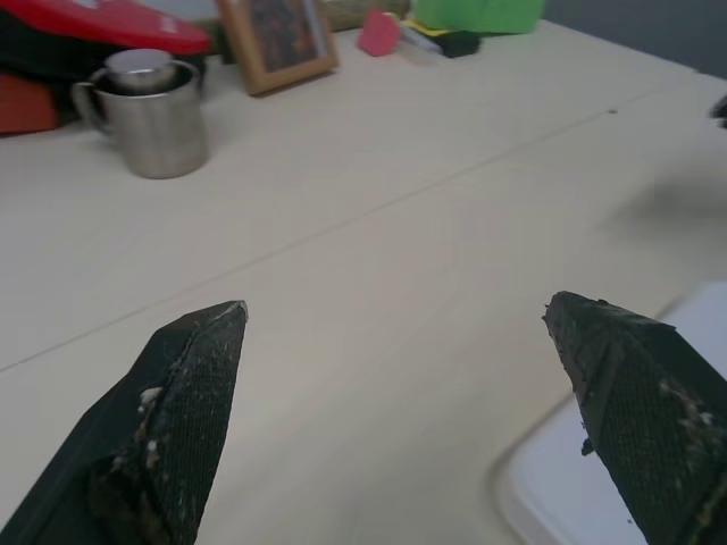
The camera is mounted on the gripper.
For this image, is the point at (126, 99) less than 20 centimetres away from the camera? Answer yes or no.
No
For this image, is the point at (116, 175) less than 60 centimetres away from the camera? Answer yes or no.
Yes
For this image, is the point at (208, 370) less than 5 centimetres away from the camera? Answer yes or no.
No
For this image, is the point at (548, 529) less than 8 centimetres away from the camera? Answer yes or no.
No
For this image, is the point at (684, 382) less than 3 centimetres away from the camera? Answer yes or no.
No
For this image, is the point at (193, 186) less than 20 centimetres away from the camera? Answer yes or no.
No
